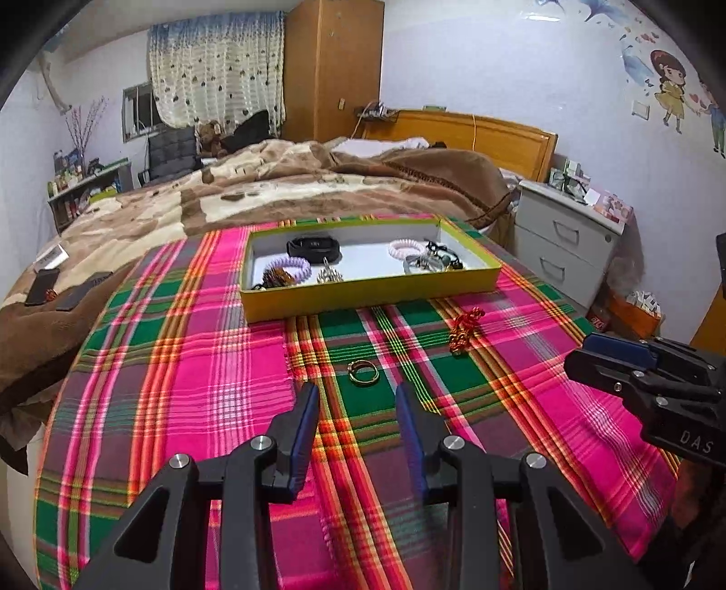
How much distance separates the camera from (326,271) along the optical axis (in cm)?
30.6

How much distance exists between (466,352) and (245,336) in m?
0.192

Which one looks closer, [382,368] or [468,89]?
[382,368]

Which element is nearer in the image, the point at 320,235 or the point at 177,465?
the point at 177,465

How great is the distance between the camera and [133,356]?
194 millimetres

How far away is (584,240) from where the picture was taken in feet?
2.166

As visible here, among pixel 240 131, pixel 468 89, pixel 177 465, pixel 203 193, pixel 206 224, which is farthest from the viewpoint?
pixel 240 131

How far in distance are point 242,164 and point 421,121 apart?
1137 mm

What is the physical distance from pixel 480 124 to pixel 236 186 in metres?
1.257

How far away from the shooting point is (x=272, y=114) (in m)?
1.993

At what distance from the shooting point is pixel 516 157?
103.5cm

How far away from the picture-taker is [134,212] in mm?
697

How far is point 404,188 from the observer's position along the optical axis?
924 mm

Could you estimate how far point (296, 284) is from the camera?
0.293 metres

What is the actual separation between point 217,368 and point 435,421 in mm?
175

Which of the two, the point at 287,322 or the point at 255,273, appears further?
the point at 255,273

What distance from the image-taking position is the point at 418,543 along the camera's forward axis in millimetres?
110

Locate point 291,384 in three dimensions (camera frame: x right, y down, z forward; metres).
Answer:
(-0.050, 0.048, 0.194)

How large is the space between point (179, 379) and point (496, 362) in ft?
0.866

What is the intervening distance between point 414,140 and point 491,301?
160.4 centimetres

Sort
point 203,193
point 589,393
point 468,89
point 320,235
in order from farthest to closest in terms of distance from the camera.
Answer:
point 468,89
point 203,193
point 320,235
point 589,393

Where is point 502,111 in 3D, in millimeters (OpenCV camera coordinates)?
(763, -1100, 1037)

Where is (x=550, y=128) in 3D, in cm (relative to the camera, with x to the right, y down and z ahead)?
(92.5, -91.5, 87.3)
